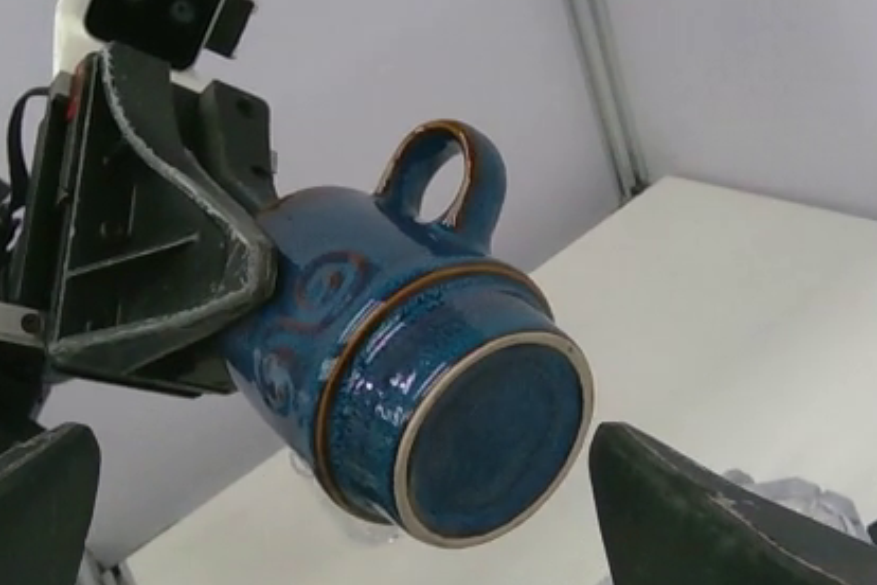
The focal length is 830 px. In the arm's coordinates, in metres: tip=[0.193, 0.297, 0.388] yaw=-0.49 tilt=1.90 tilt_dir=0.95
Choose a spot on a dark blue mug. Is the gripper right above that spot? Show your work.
Dark blue mug: at (409, 363)
Spot straight below the gripper: (370, 495)
Offset right in the image ≈ 0.014 m
Offset up in the image ≈ 0.011 m
Image right, in the arm's axes = (cos(yaw), sin(yaw)) = (cos(-0.49), sin(-0.49)) = (0.882, -0.471)
Image up, in the arm's axes = (-sin(yaw), cos(yaw)) = (0.471, 0.882)
Move = offset right × image right + offset up × image up = 0.014 × (0.882, -0.471) + 0.011 × (0.471, 0.882) = (0.018, 0.003) m
Goal = tip + move = (0.193, 0.297) + (0.018, 0.003) = (0.211, 0.300) m
Length of the move = √(0.018² + 0.003²) = 0.018 m
Lined up (within 0.02 m)? 0.018 < 0.02, so yes
